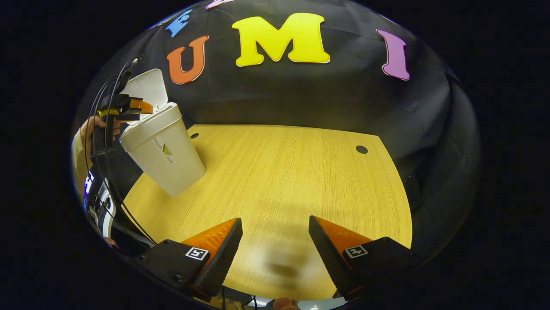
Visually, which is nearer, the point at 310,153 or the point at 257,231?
the point at 257,231

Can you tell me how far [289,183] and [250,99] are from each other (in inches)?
16.47

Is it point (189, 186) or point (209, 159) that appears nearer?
point (189, 186)

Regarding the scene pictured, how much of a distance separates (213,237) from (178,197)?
0.385 metres

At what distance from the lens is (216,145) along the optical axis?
1.856 ft

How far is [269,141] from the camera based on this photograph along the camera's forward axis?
0.555 metres

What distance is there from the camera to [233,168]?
0.452 metres

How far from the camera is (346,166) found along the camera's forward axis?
423 millimetres

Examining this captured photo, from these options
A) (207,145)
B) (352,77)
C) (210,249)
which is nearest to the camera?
(210,249)

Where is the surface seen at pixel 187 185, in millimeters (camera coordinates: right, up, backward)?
(-297, -100, -386)

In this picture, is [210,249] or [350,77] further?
[350,77]

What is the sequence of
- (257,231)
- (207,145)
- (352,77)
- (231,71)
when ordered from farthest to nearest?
(207,145) > (231,71) > (352,77) > (257,231)

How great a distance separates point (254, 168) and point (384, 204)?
1.435ft

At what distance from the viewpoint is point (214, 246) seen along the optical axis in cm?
8.0

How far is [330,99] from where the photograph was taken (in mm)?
455

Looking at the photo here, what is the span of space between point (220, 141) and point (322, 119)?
46.3 cm

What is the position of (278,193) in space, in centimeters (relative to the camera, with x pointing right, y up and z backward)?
(0.8, -10.6, -36.9)

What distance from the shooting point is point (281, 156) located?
0.481 meters

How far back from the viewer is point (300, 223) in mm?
297

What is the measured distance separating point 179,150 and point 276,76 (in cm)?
43.0

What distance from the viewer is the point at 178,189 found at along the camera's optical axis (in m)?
0.365

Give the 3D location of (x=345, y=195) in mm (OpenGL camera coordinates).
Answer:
(197, -114, -343)

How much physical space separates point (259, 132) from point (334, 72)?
43.1 centimetres
